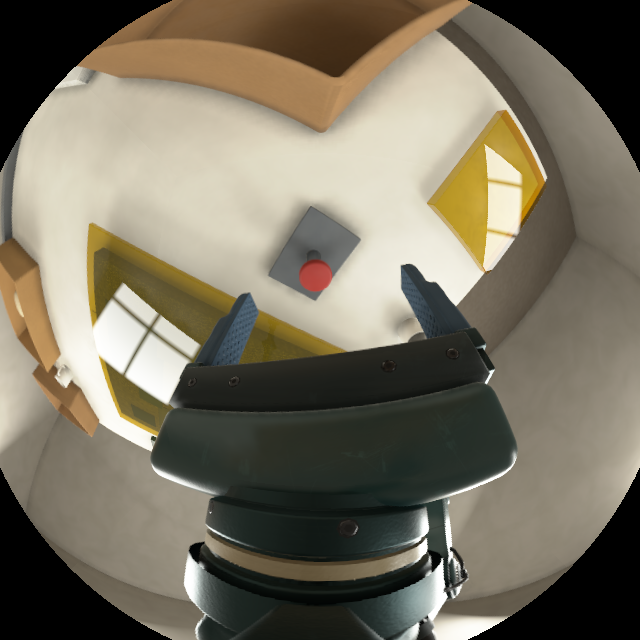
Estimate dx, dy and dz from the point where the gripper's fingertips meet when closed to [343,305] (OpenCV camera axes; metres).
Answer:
(0.043, -0.007, 0.271)

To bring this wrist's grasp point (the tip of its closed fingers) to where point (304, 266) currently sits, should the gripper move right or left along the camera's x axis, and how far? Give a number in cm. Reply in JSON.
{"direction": "left", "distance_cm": 2.3}

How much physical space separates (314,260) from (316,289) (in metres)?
0.040

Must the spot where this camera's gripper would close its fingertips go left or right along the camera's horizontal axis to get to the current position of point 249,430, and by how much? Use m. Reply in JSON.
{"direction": "left", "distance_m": 0.023}

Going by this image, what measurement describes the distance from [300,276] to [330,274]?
1.54 inches

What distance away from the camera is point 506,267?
1.237 meters

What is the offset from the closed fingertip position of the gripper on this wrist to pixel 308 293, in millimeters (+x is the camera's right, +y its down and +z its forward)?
(-24, -26, 231)

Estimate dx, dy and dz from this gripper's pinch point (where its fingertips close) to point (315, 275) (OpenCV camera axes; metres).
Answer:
(-0.009, -0.035, 0.120)

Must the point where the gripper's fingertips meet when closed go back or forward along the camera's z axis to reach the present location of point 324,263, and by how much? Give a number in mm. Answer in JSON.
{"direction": "forward", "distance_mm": 114}

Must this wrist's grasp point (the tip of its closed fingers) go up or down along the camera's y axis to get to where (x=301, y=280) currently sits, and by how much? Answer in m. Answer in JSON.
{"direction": "up", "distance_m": 0.029}

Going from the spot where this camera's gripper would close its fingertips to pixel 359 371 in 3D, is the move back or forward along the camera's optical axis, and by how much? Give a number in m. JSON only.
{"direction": "back", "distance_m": 0.091}

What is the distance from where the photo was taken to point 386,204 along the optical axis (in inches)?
12.24

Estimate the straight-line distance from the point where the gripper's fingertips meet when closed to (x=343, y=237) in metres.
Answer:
0.210

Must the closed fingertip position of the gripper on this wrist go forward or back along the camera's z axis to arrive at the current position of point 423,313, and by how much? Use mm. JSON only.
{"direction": "back", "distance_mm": 47}

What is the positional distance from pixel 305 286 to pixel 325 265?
0.039 metres

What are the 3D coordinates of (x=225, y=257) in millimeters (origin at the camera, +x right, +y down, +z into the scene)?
(-171, -113, 346)

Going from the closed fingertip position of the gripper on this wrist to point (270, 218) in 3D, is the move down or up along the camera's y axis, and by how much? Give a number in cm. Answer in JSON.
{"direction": "up", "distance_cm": 14.5}

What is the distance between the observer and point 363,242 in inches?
13.77

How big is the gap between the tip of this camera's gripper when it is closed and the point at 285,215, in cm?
22.9

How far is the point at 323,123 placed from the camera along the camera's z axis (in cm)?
19.1
